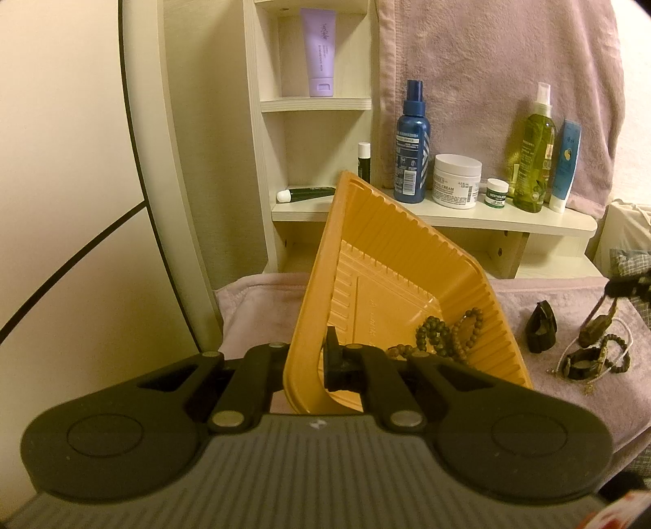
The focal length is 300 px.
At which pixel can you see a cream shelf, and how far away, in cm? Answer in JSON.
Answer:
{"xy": [468, 218], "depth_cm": 33.0}

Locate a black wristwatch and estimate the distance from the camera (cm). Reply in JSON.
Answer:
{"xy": [539, 332], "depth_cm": 25.9}

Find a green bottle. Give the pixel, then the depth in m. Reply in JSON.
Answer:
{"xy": [535, 155], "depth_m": 0.304}

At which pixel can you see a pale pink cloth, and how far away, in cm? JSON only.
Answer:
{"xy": [261, 309], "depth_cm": 35.0}

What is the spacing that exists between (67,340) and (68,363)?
2.9 cm

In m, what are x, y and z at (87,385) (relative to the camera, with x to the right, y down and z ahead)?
(-0.300, 0.167, 0.284)

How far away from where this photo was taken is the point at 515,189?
0.36 metres

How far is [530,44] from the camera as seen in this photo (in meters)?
0.25

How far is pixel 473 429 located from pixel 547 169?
406mm

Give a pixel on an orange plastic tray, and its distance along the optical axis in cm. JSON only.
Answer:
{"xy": [391, 261], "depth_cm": 33.9}

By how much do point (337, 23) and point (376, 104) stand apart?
12.3 centimetres

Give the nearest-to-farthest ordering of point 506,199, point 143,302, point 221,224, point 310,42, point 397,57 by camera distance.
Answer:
point 310,42 → point 397,57 → point 506,199 → point 143,302 → point 221,224

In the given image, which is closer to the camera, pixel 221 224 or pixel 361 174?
pixel 361 174

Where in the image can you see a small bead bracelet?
(617,352)

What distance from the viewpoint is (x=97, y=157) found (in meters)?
0.30

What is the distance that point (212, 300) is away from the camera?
558 millimetres

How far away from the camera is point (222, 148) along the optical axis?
423 millimetres

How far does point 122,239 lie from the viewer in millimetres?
370

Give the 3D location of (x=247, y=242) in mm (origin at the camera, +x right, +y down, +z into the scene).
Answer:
(-121, -27, 515)

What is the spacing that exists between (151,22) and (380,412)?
48.6 cm

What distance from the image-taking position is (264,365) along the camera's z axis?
0.288 feet

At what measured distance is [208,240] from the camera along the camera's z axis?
0.52 metres

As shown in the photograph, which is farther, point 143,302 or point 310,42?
point 143,302
